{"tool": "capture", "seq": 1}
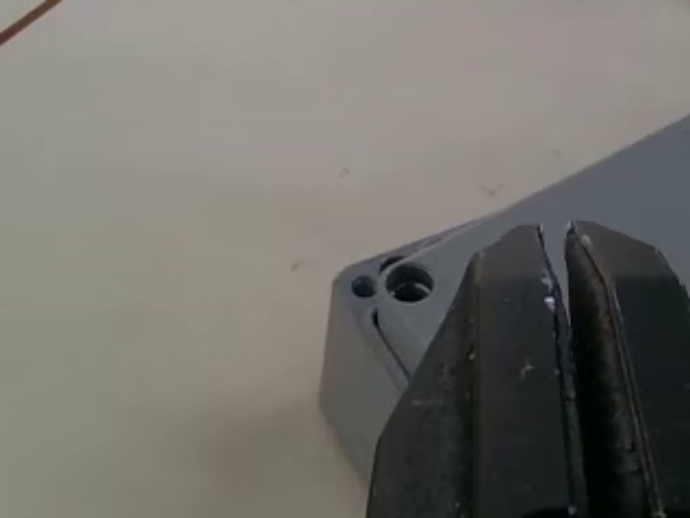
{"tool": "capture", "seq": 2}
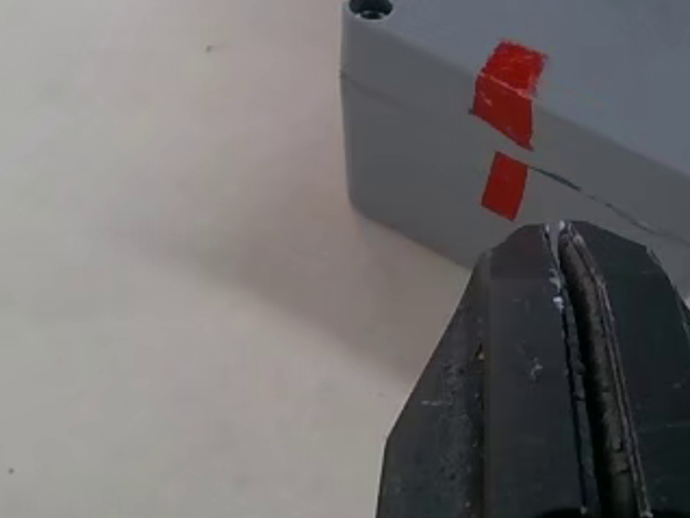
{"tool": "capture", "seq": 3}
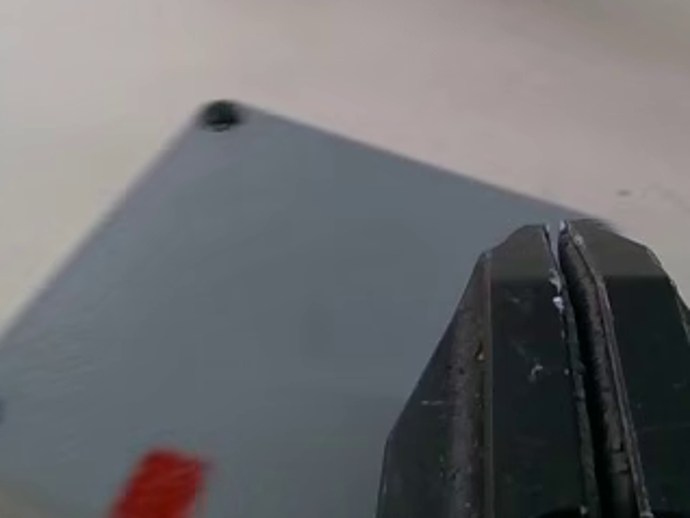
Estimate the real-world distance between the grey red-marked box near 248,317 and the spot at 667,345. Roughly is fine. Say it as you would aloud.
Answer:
seventy-two millimetres
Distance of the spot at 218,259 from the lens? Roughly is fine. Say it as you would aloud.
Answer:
one hundred thirty-four millimetres
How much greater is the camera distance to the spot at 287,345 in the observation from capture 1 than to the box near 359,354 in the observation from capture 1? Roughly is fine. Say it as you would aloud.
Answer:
forty-four millimetres
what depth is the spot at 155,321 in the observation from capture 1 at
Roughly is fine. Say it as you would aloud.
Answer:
one hundred eighty-nine millimetres
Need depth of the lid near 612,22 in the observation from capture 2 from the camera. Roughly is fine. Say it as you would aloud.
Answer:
one hundred forty-six millimetres
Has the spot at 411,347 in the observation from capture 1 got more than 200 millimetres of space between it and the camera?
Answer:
no
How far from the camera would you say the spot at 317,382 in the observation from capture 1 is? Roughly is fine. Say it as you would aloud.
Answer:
one hundred eighty-four millimetres
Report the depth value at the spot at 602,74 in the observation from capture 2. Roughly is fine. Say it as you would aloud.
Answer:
one hundred thirty-nine millimetres
